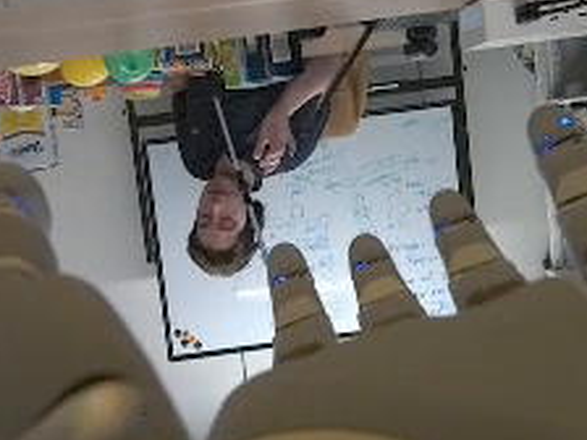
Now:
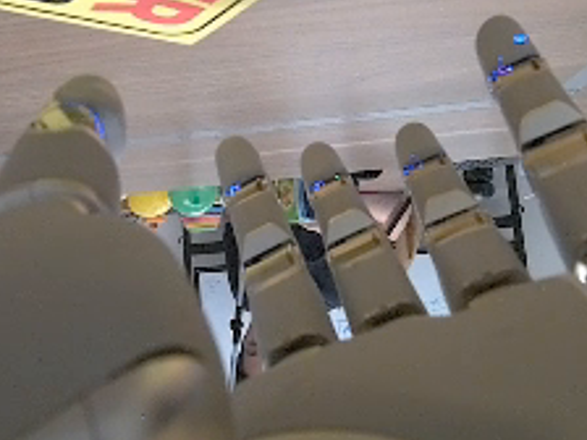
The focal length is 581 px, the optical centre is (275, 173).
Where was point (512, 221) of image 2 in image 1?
[453, 81]
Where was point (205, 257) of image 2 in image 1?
[153, 130]
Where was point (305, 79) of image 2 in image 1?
out of view
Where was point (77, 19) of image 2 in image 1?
out of view
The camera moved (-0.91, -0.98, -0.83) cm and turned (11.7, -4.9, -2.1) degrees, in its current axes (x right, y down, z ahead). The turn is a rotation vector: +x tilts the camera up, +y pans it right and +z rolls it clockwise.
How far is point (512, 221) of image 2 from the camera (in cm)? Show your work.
Same point in image 1: (453, 81)
Lens distortion: small, but non-square pixels can throw off triangulation
Depth ≈ 216.5 cm
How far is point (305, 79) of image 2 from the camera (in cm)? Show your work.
Same point in image 1: out of view, so can't triangulate
Depth ≈ 32.4 cm
